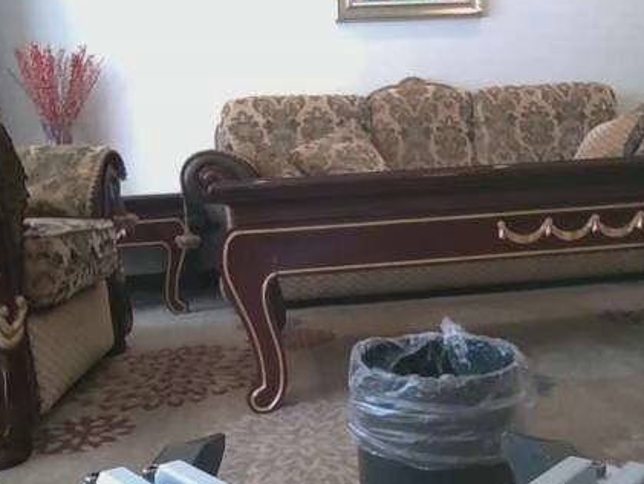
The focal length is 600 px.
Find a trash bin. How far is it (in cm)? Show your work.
Position in the image: (438, 411)
Opposite edges: (349, 406), (522, 406)
Span in the image = 522 - 349 = 173 px
Actual span: about 20.6 cm
Depth = focal length * actual span / span in the image = 600 * 20.6 / 173 = 71.4 cm
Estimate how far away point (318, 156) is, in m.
2.75
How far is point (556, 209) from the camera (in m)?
1.33
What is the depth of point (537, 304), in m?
2.28
